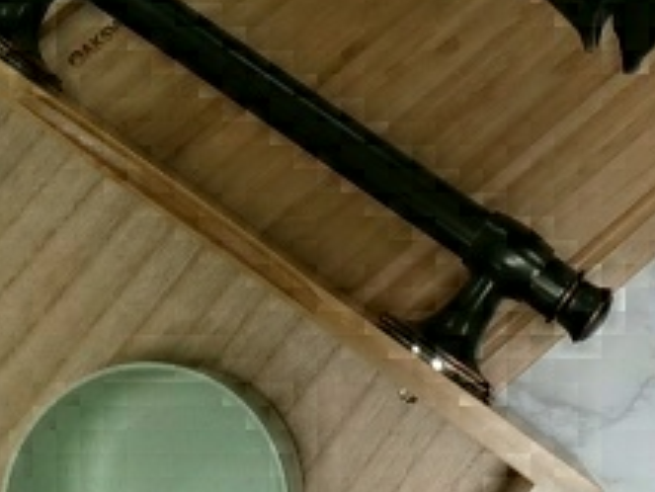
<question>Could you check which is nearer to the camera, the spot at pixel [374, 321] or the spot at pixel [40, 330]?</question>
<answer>The spot at pixel [374, 321].</answer>
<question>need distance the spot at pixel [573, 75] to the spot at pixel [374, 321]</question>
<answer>17.3 cm.</answer>
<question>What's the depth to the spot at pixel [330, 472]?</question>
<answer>40.5 cm.</answer>
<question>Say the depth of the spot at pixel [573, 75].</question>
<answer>42.4 cm.</answer>
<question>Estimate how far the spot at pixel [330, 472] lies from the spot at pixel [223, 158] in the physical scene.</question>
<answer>15.4 cm.</answer>
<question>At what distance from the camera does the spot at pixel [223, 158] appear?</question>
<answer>44.4 cm.</answer>
